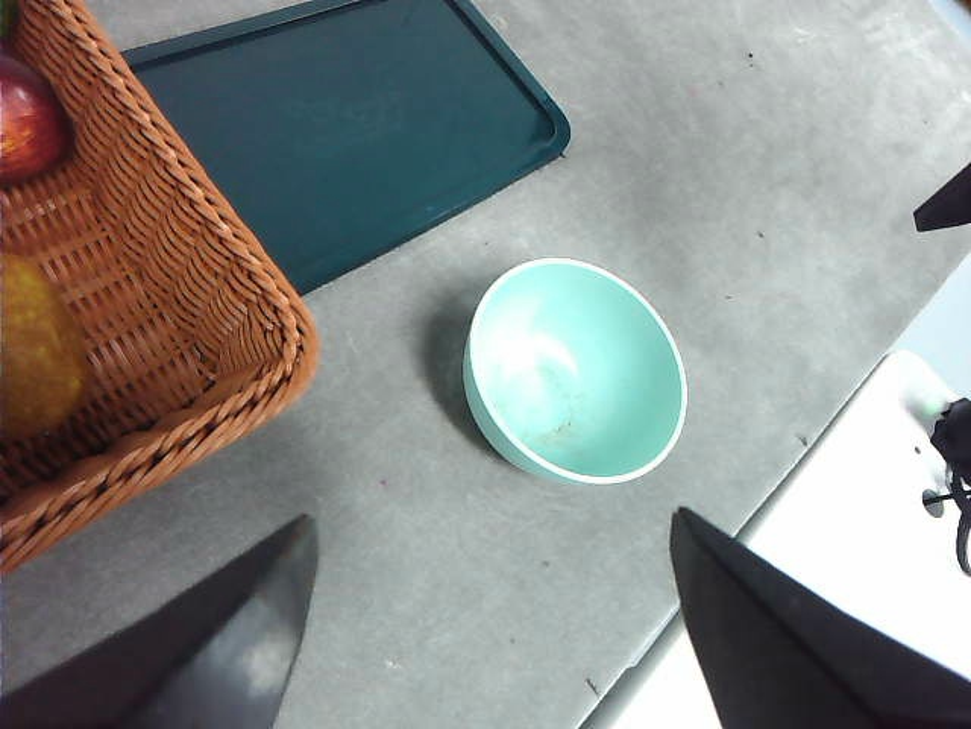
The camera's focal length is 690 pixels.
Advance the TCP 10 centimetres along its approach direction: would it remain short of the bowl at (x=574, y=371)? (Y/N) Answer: Y.
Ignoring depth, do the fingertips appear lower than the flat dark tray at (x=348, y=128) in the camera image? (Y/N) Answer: Y.
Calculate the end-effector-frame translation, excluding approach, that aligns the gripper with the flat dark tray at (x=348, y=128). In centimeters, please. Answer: Left by 8.9 centimetres and up by 5.9 centimetres.
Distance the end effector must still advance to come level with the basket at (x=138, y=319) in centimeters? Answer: Approx. 19.6 centimetres.
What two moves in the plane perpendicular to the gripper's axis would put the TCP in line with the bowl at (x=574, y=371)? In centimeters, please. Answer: Right by 4.4 centimetres and down by 7.4 centimetres.
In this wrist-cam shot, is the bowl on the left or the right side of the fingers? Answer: Right.
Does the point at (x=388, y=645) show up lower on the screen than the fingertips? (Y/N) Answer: Y.
